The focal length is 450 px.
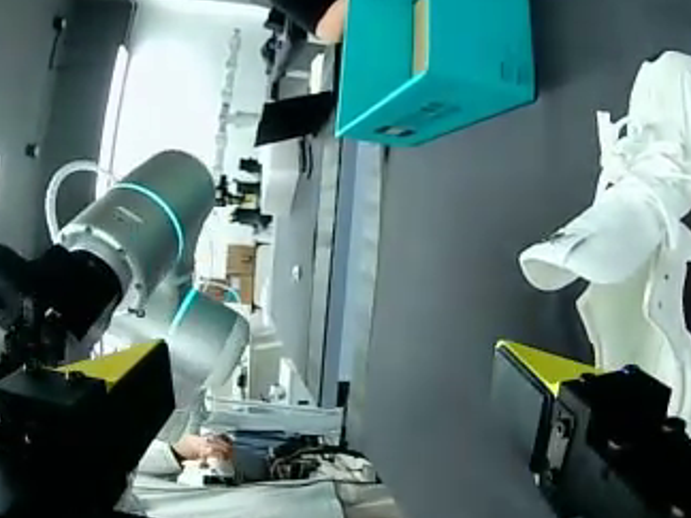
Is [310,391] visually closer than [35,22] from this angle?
Yes

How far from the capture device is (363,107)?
2.496 feet

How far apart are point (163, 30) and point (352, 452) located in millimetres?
4384

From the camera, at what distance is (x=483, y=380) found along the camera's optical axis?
0.533 meters

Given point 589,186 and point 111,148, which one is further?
point 111,148

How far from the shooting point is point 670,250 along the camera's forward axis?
197 mm

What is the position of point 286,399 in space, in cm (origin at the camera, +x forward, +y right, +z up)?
(267.4, -35.3, -88.1)

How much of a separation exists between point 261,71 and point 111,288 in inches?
174.68

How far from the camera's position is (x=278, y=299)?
2.402 m

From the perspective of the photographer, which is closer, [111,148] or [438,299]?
[438,299]

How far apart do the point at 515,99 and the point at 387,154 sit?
1.537 feet

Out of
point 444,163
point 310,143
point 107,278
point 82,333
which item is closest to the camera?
point 82,333

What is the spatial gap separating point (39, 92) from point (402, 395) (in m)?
4.849

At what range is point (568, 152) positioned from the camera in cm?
40.0

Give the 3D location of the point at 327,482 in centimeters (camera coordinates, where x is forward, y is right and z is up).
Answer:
(111.5, -4.5, -61.5)

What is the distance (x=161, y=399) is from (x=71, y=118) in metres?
5.090

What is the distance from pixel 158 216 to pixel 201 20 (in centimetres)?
469.0

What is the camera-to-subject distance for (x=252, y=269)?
4.322m

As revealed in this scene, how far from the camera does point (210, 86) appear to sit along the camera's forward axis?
424.1 centimetres

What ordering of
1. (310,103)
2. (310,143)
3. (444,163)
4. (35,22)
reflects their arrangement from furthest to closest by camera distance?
1. (35,22)
2. (310,143)
3. (310,103)
4. (444,163)

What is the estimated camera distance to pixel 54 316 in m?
0.258

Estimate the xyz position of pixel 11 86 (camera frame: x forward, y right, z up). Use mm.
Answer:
(3127, -3165, 1486)

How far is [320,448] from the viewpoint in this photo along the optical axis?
244.6 cm
